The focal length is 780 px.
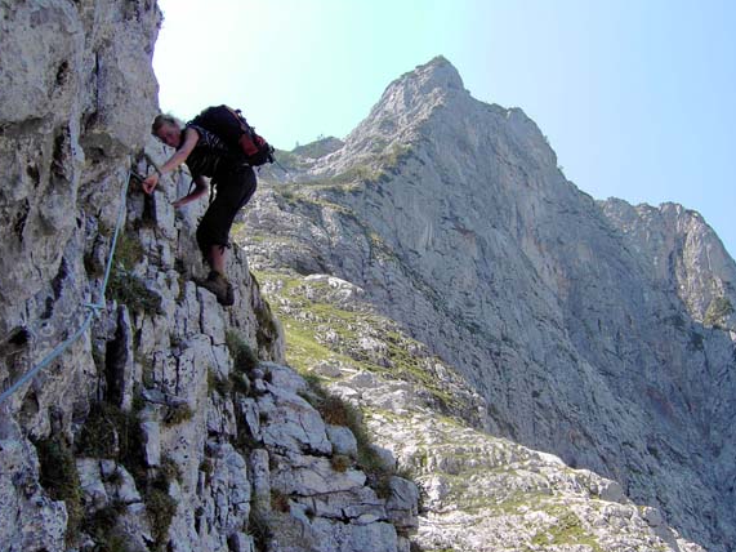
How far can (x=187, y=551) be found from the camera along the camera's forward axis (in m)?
9.11

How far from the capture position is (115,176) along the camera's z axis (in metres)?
9.18

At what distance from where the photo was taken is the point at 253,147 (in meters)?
10.3

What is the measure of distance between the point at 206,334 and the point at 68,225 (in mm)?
6643

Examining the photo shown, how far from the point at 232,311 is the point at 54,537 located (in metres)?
10.8

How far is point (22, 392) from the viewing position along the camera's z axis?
6891 millimetres

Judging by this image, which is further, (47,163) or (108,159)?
(108,159)

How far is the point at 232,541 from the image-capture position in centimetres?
1088

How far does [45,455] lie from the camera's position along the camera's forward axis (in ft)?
23.7

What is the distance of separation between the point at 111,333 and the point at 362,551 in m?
6.22

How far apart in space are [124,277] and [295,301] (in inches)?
1329

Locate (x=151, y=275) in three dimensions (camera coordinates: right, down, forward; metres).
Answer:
(-3.54, -0.01, 12.78)

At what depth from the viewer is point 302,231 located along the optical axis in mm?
60420

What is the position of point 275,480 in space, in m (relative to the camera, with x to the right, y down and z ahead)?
(-1.57, 3.46, 13.21)

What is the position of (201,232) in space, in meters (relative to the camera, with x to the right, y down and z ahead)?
(-2.41, -0.63, 11.35)

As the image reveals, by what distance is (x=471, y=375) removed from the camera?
63905mm

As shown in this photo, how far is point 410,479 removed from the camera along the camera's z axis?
54.7 ft

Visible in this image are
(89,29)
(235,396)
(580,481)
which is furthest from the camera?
(580,481)

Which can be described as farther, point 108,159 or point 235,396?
point 235,396

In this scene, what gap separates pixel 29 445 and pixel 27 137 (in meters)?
2.70

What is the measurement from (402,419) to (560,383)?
47109 mm

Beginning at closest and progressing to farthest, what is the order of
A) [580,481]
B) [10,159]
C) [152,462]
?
[10,159] < [152,462] < [580,481]

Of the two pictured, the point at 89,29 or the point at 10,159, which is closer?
the point at 10,159
